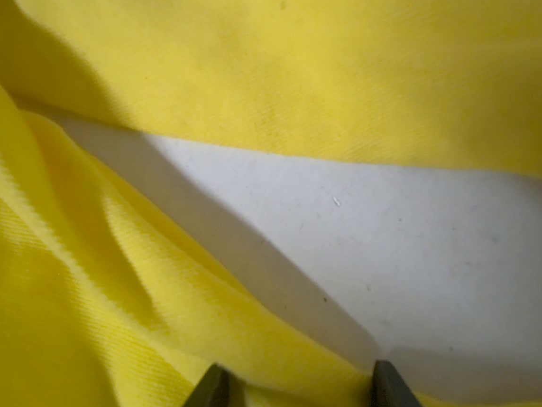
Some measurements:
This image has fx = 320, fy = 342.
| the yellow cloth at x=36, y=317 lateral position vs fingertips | left 0.078 m |
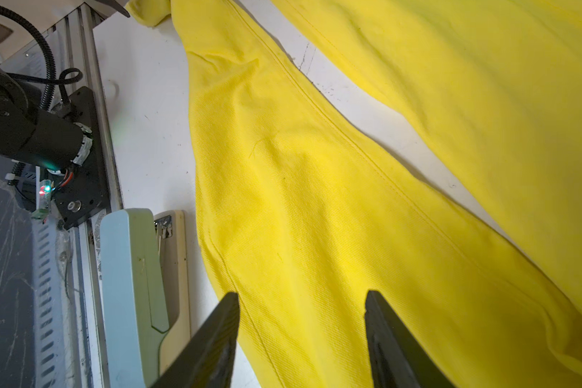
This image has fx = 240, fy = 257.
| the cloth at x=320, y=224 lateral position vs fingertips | right 0.020 m |
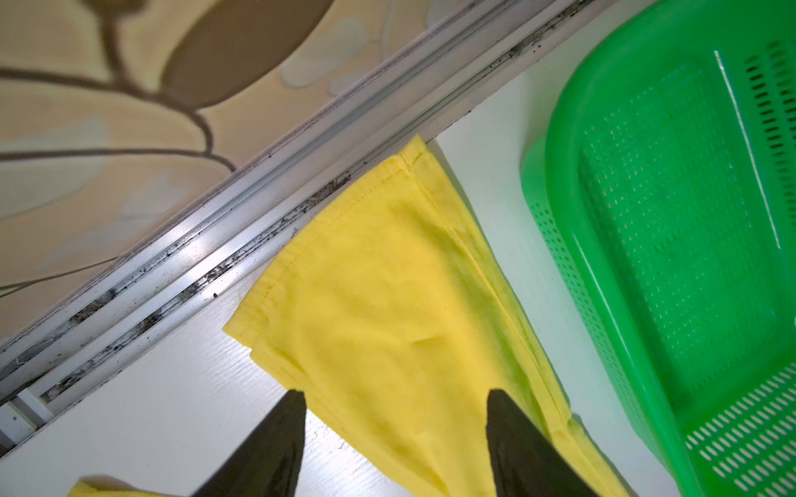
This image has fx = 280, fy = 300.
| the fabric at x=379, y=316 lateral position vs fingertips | left 0.012 m |
